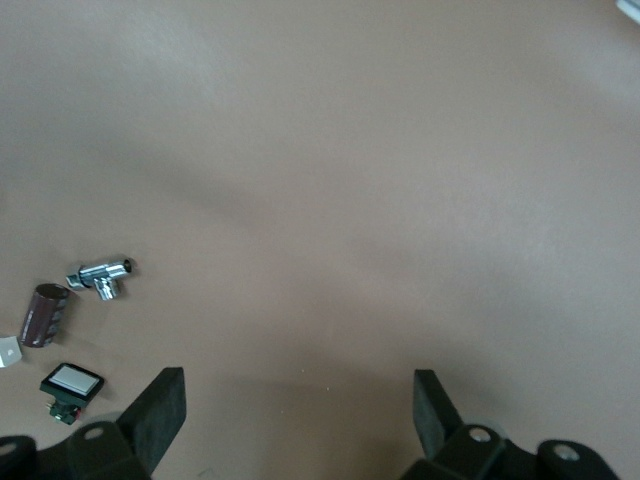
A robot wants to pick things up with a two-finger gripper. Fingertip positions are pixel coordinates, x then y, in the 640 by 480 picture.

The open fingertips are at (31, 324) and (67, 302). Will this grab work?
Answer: No

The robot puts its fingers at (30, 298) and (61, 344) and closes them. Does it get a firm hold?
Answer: Yes

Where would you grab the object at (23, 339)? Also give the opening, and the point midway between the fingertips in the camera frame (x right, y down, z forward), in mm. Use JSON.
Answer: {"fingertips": [[27, 304], [71, 322]], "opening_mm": 48, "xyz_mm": [-289, 73, 405]}

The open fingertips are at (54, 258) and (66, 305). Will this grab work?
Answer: No

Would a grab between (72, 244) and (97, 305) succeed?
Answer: Yes

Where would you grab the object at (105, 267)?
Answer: [[97, 251], [110, 305]]

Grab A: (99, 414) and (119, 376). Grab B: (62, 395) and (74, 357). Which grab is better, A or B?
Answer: B

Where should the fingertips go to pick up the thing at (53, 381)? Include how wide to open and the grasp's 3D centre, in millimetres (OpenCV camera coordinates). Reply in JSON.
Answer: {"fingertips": [[36, 374], [116, 396]], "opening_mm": 88, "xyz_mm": [-270, 156, 422]}

